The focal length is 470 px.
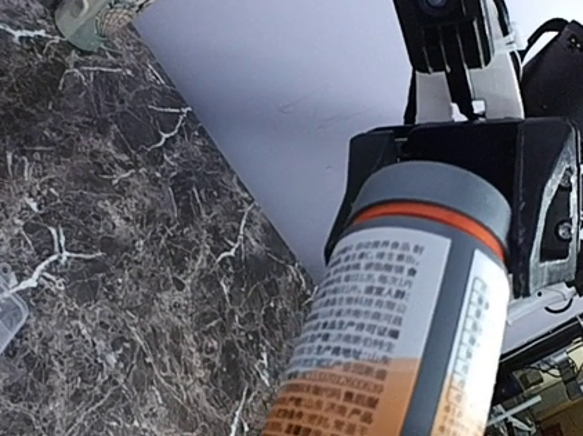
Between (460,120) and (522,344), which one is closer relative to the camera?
(460,120)

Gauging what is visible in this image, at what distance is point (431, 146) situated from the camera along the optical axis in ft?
0.63

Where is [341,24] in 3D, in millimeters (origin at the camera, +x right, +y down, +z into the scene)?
(74, -300, 690)

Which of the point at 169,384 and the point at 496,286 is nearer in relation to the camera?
the point at 496,286

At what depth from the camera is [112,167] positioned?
46.2 centimetres

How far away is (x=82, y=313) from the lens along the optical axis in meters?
0.33

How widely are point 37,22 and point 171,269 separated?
31.9cm

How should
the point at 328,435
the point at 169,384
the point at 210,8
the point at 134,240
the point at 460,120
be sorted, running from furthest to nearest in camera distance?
1. the point at 210,8
2. the point at 134,240
3. the point at 169,384
4. the point at 460,120
5. the point at 328,435

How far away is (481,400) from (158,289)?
0.37 metres

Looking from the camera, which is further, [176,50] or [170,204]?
[176,50]

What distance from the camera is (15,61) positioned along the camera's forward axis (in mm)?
396

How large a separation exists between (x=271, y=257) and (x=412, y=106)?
0.47m

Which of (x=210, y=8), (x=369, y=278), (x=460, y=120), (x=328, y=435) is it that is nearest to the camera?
(x=328, y=435)

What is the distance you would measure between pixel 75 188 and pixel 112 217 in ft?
0.15

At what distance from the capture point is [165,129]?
600mm

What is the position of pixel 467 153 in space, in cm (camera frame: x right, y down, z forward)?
(7.2, -2.7, 18.3)

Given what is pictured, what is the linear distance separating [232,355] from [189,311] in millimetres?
66

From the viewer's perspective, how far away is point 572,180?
0.16 metres

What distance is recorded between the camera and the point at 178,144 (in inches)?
24.05

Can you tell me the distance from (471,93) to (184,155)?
46.8 centimetres

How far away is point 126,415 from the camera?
0.32 meters

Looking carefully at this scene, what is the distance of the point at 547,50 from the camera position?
23.3 cm

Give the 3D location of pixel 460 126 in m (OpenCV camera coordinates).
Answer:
(0.069, -0.038, 0.184)
